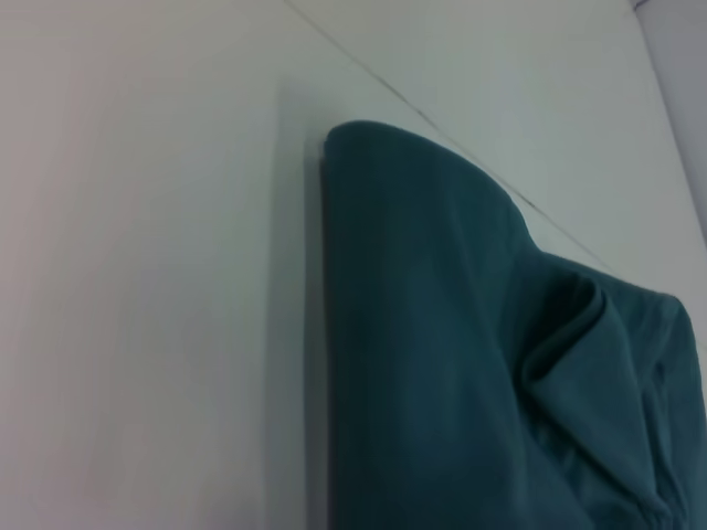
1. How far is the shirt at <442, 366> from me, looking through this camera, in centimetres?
22.0 centimetres
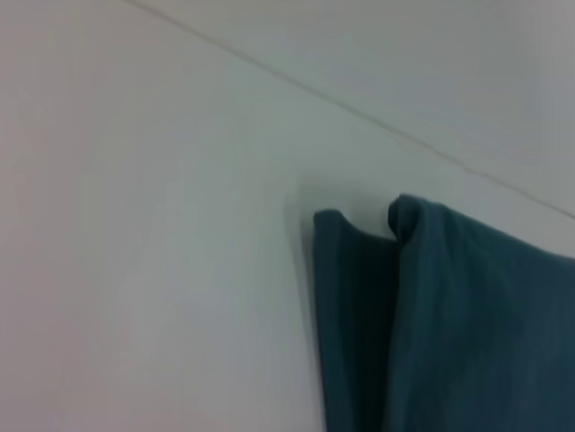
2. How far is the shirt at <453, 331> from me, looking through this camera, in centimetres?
25.2 centimetres
